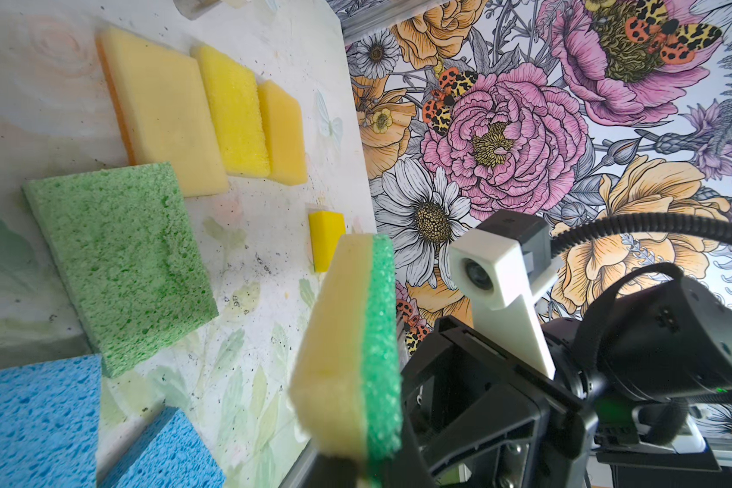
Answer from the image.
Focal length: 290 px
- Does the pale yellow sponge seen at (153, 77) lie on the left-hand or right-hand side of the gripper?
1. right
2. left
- 2
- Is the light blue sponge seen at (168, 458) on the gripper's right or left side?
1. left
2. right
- 1
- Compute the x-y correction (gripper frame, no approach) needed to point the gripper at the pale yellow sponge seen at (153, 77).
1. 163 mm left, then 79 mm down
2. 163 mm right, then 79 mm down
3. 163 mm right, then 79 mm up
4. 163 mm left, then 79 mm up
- 4
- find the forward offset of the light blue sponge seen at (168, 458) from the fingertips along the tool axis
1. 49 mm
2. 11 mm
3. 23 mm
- 1
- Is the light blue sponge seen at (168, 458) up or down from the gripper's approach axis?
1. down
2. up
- 1
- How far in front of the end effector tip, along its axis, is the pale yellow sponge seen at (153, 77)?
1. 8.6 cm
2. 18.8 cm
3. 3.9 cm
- 2
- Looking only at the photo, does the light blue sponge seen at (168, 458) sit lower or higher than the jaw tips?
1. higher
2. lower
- 2
